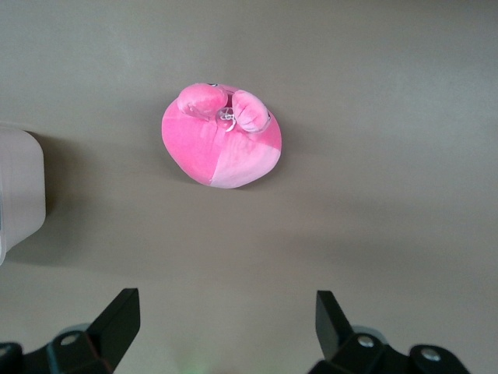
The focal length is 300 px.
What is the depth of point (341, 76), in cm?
51.0
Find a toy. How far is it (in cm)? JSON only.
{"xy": [222, 149], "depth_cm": 38.6}
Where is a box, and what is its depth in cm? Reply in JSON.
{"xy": [19, 188], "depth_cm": 46.6}
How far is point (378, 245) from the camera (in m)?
0.576
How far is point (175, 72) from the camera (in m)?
0.510
